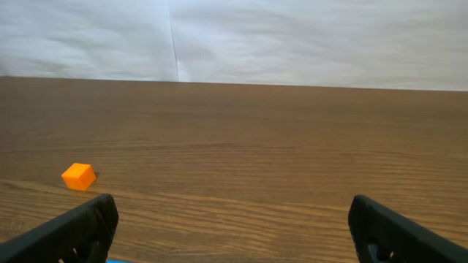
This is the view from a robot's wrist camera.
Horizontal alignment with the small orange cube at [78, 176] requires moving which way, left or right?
Left
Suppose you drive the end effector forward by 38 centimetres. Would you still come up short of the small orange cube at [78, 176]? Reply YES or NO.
NO
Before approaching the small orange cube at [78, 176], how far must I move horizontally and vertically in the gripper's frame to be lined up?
21.3 centimetres left, 13.0 centimetres down
